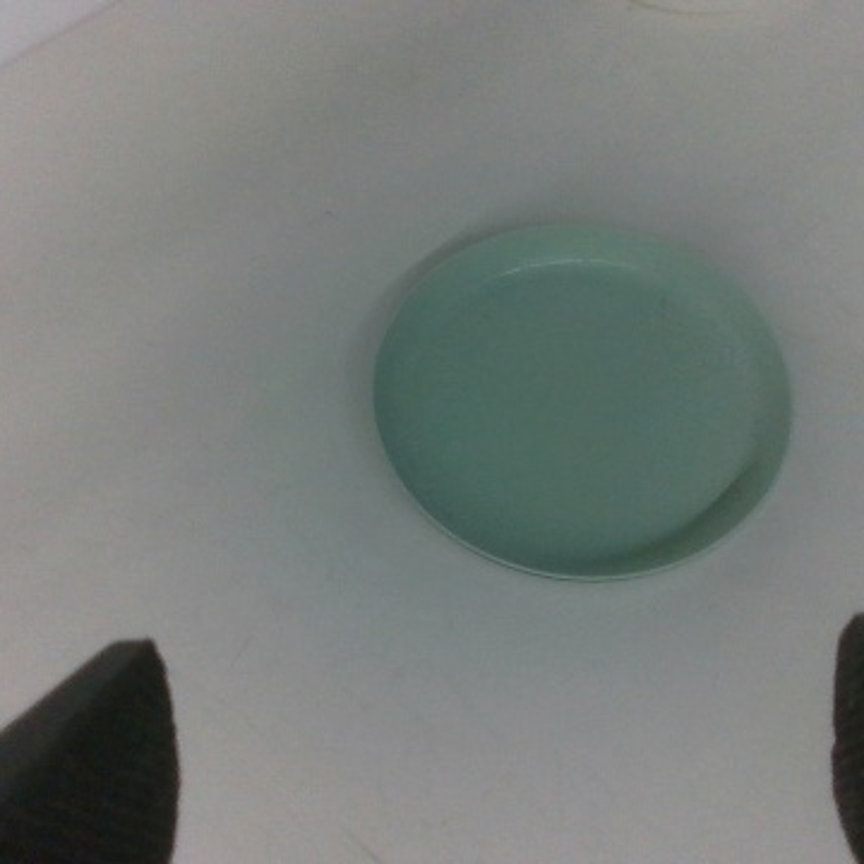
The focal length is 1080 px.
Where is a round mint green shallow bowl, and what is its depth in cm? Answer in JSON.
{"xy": [586, 404], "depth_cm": 49.8}
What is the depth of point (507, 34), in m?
0.639
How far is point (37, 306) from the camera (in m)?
0.544
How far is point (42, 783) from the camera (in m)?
0.085
